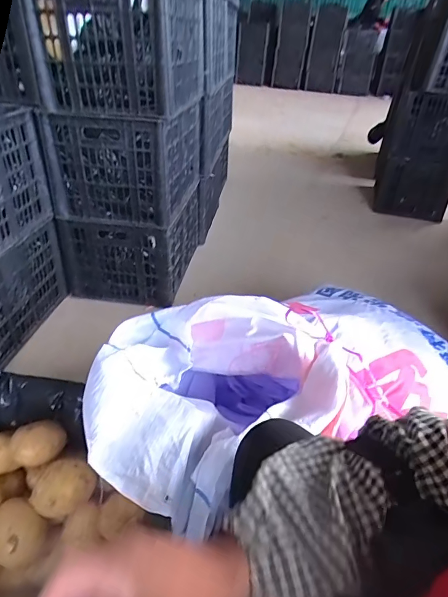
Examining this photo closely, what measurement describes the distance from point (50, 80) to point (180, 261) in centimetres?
64.5

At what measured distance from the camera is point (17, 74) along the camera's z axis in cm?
98.5

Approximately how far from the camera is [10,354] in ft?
3.431

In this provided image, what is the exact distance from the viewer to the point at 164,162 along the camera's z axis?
103.8 centimetres

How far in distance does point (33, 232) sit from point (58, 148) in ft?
0.773

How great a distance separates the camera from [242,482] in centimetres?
44.5

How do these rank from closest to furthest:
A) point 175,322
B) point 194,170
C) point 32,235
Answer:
point 175,322
point 32,235
point 194,170

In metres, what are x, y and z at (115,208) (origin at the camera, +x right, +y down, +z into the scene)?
(-0.307, -0.255, 1.103)

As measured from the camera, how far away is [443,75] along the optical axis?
1.648 metres

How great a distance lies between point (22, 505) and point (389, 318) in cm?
73.8

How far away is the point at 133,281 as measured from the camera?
1.235m

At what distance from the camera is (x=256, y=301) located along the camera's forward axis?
2.250 feet

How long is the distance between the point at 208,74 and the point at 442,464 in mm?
1396

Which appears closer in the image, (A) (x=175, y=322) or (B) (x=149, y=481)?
(B) (x=149, y=481)

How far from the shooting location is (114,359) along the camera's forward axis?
60.9cm

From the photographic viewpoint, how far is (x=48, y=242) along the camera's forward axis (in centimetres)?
113.6

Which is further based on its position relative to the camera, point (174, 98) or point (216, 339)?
point (174, 98)

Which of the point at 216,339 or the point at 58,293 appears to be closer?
the point at 216,339

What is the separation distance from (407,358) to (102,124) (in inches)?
34.34

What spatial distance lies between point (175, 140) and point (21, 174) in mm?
416

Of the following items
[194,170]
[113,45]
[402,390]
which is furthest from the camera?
[194,170]

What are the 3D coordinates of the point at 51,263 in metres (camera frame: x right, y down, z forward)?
(-0.510, -0.105, 1.155)

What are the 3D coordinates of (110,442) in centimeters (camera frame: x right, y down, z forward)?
(-14.3, 18.2, 49.2)
